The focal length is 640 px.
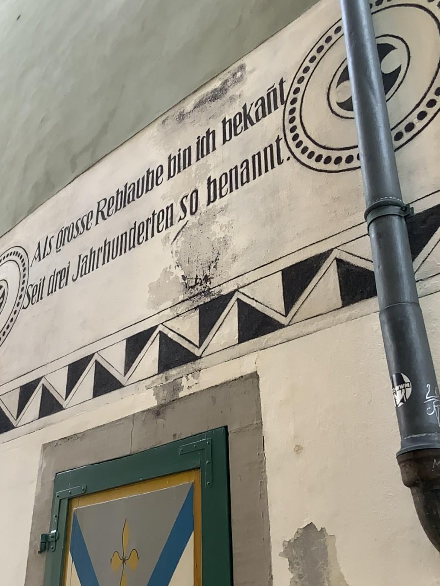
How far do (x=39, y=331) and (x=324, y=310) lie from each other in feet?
5.63

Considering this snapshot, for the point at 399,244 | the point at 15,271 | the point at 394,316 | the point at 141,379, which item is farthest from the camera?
the point at 15,271

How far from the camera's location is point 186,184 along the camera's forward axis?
8.81 ft

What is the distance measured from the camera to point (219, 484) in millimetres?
1997

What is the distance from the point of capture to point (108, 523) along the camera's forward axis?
7.51ft

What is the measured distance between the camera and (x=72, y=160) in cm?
355

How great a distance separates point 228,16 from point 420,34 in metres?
1.19

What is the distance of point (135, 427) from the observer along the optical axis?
2.39m

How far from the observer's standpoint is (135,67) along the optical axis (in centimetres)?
349

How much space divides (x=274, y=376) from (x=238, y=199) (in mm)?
756

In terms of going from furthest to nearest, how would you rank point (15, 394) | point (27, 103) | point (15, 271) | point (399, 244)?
point (27, 103)
point (15, 271)
point (15, 394)
point (399, 244)

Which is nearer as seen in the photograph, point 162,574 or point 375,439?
point 375,439

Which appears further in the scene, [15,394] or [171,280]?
[15,394]

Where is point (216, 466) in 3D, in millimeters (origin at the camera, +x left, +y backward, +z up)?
(11, -2028, -543)

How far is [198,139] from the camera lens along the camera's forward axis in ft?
8.98

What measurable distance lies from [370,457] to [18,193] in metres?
3.11

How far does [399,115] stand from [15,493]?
7.18 ft

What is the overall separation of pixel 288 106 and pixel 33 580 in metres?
2.06

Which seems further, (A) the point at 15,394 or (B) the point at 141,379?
(A) the point at 15,394

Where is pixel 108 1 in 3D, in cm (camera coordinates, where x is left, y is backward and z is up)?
(78, -440, 205)

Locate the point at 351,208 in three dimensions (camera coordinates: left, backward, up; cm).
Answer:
(-41, -199, 26)

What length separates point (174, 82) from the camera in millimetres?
3076

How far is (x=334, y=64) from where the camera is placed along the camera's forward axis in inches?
90.6
